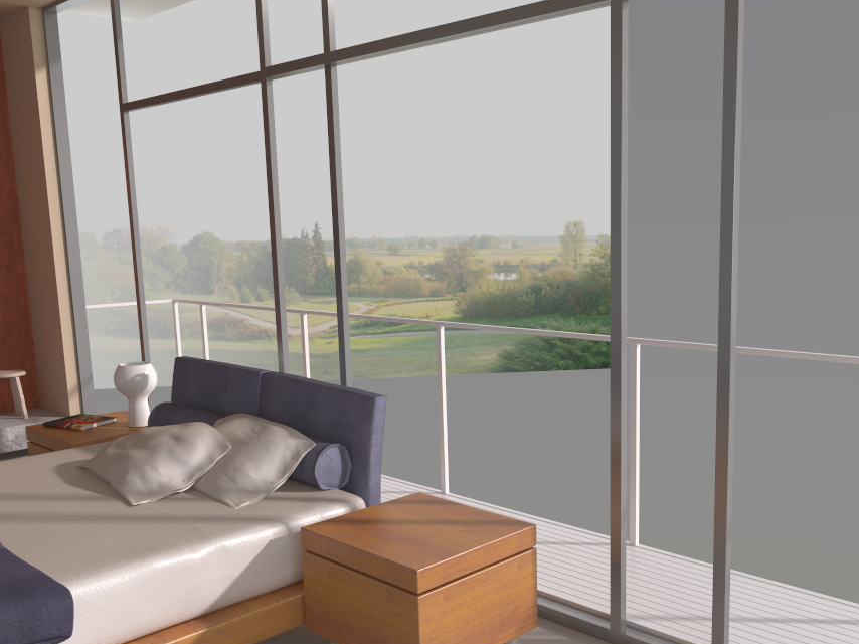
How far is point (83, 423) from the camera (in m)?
4.947
